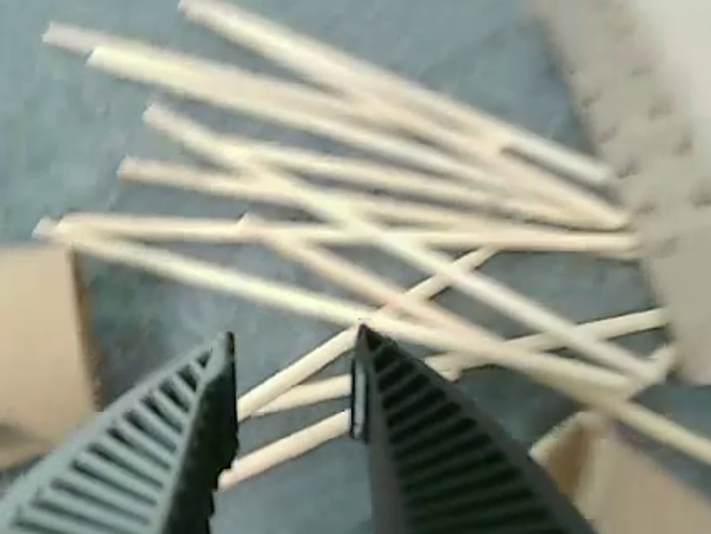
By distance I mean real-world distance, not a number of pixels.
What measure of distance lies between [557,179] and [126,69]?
164mm

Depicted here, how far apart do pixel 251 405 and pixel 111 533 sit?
0.136 metres

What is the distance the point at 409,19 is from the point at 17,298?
0.610ft

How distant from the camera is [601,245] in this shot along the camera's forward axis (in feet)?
0.800

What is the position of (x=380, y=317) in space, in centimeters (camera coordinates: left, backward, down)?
(-0.8, -23.0, 1.5)

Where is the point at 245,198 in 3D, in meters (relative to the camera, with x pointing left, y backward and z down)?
(0.037, -0.251, -0.023)

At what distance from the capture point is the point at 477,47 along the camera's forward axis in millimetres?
287

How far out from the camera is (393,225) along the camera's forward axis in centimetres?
24.9

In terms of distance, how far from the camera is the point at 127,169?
0.257 m

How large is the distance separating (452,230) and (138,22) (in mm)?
153

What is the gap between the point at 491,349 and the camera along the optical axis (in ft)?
0.743

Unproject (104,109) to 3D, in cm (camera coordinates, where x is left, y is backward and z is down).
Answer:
(9.2, -27.1, -5.8)

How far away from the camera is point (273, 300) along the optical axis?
9.23 inches

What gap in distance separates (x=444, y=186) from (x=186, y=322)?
3.75 inches

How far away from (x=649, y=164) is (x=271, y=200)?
0.118m

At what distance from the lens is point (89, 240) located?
24.3 cm

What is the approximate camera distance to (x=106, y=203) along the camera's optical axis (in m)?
0.251

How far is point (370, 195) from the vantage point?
25.3cm
